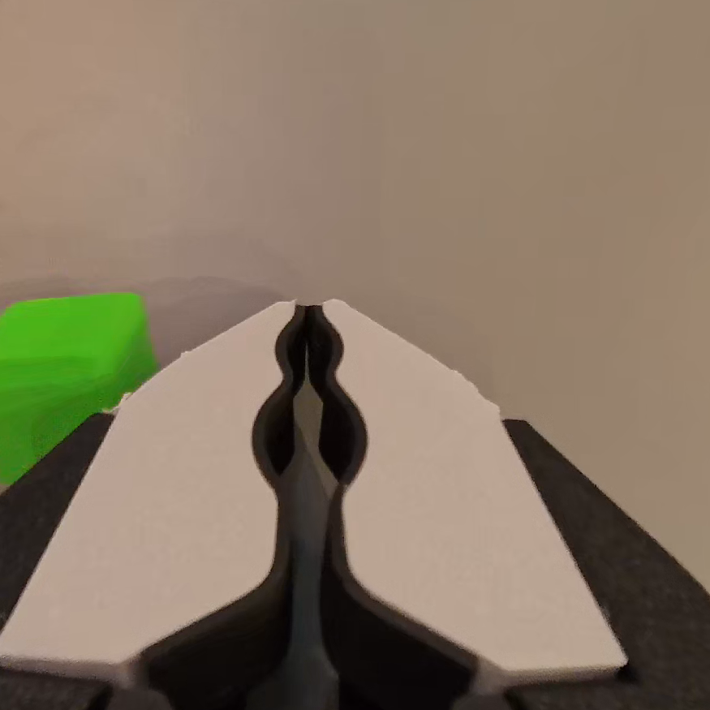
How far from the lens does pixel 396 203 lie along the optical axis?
6.41 inches

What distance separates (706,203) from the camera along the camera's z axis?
0.590 feet

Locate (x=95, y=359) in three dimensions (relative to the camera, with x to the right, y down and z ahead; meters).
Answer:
(-0.044, 0.001, 0.108)

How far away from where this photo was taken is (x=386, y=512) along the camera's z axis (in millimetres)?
80

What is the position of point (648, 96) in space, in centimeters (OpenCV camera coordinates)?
(7.9, -7.0, 18.5)

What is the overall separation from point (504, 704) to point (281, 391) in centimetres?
5.3

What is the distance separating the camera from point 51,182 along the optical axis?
147 mm

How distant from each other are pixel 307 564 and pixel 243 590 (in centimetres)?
7.3

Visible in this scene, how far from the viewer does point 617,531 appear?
80mm

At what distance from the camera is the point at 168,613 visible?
0.07 metres

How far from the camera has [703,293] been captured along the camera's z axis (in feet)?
0.57

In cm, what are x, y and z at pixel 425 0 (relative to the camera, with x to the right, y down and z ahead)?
(1.8, -9.5, 17.9)

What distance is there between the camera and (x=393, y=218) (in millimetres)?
162

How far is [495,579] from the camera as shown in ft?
0.24
